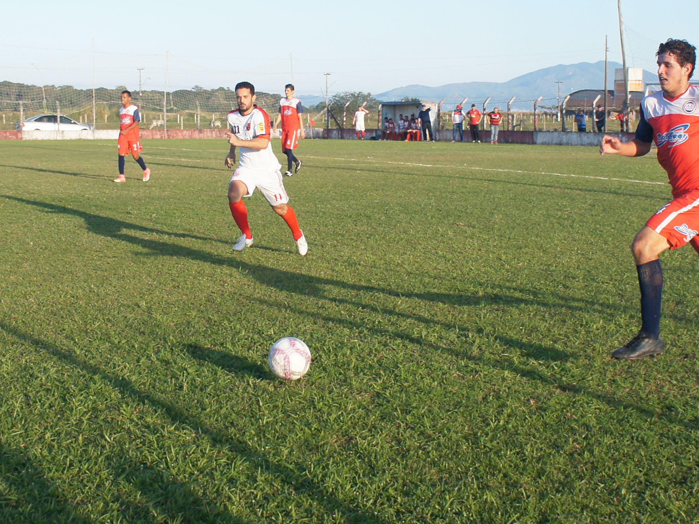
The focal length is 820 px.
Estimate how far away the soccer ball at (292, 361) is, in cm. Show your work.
Edges: (289, 336), (289, 381)
Physical span ~ 24.6 cm
Apparent span = 381 - 336 = 45 px
Distance = focal length * physical span / apparent span = 820 * 24.6 / 45 = 448.3 cm
